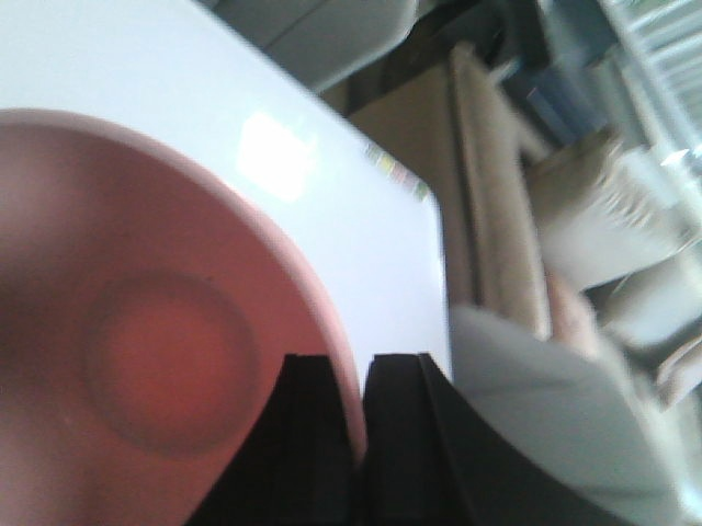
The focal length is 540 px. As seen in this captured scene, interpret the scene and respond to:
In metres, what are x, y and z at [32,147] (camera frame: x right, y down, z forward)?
(-0.074, -0.024, 0.127)

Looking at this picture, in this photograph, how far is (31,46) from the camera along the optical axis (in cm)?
41.9

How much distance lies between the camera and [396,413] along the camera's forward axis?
0.309 feet

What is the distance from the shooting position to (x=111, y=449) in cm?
17.6

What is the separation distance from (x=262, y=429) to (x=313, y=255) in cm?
50.8

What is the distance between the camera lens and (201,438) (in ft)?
0.576

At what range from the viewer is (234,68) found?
597mm

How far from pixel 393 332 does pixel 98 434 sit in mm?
510

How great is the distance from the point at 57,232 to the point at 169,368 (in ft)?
0.179

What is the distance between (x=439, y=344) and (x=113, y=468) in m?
0.601

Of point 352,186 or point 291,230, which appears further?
point 352,186

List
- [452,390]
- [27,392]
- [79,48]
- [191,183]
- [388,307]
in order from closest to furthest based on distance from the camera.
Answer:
1. [452,390]
2. [191,183]
3. [27,392]
4. [79,48]
5. [388,307]

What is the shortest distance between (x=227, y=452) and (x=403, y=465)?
10.4 centimetres

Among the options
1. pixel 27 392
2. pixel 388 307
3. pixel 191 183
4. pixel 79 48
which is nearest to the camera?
pixel 191 183

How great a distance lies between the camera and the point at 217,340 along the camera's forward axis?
0.174 meters

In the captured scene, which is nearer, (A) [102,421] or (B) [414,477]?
(B) [414,477]

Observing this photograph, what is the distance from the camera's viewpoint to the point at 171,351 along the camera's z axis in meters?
0.176

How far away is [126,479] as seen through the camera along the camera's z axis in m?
0.173

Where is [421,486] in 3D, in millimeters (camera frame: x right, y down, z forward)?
(11, 34, 79)

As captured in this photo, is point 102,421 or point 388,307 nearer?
point 102,421

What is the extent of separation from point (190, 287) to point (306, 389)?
0.084 meters

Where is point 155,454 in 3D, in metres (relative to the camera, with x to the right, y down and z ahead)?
(-0.062, 0.066, 0.177)

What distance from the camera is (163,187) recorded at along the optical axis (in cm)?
13.9
